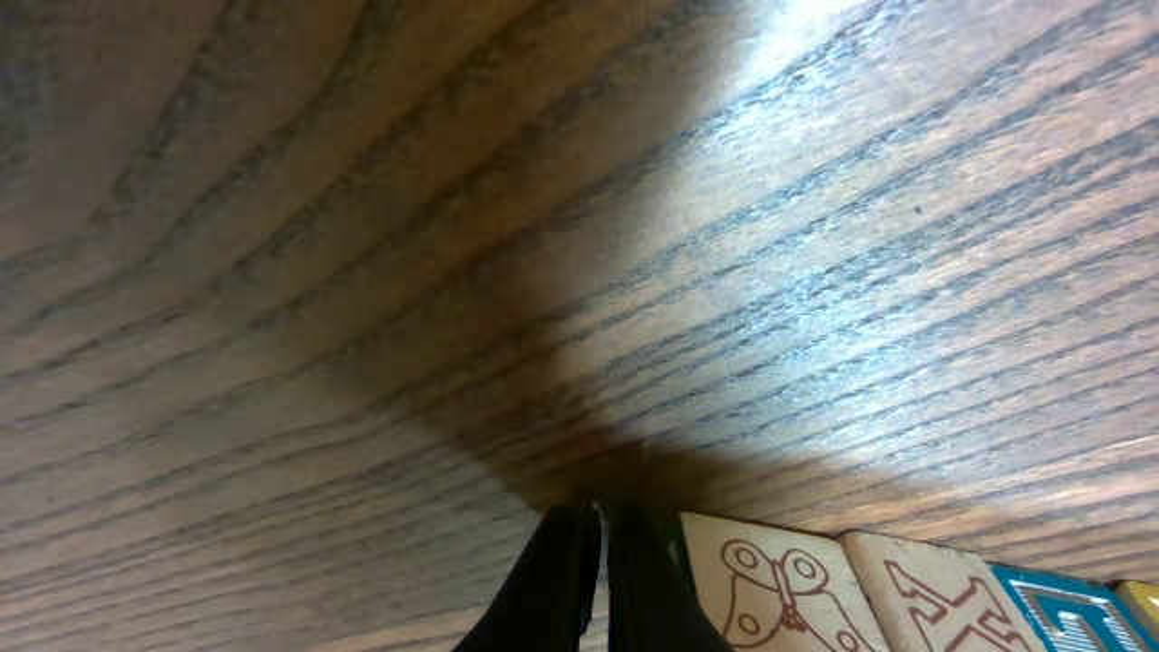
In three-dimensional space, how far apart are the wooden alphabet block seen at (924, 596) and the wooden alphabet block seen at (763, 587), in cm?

2.9 centimetres

